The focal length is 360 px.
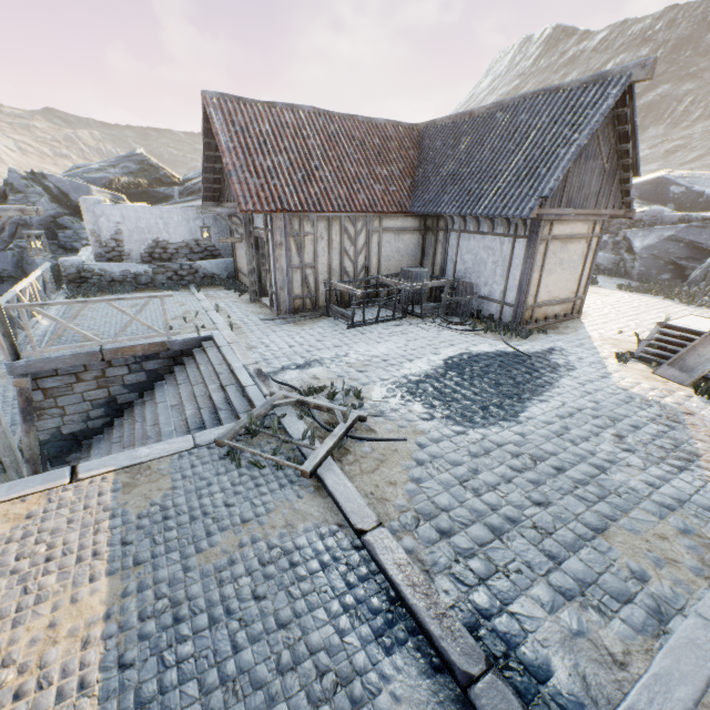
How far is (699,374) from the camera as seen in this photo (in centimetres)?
688

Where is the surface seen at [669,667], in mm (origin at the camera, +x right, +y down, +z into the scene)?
(2333, 2316, 2633)

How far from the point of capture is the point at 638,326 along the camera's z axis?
10.4 metres

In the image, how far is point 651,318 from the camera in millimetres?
11156

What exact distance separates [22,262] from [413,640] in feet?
77.4

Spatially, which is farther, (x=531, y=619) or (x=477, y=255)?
(x=477, y=255)

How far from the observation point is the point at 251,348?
829cm

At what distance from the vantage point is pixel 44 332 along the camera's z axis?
29.5 feet

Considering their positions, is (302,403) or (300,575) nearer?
(300,575)

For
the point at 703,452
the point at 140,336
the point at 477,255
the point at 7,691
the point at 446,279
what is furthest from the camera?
the point at 446,279

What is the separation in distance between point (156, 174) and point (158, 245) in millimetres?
17552

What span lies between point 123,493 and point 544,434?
5.70 m

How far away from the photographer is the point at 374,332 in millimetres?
9531

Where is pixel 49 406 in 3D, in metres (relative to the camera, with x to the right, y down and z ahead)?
(-6.88, 1.16, 7.99)

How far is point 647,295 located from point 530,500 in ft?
47.7

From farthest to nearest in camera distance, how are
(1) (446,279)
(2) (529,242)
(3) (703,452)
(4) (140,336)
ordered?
(1) (446,279) > (2) (529,242) > (4) (140,336) > (3) (703,452)

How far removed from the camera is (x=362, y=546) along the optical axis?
357cm

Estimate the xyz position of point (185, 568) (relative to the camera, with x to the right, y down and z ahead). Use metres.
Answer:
(-1.58, 2.00, 3.32)

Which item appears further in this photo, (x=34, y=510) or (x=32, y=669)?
(x=34, y=510)

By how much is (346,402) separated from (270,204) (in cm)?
607

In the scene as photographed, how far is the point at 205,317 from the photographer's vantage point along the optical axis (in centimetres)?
1047

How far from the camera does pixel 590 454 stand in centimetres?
493

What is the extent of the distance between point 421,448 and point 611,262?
19544 millimetres
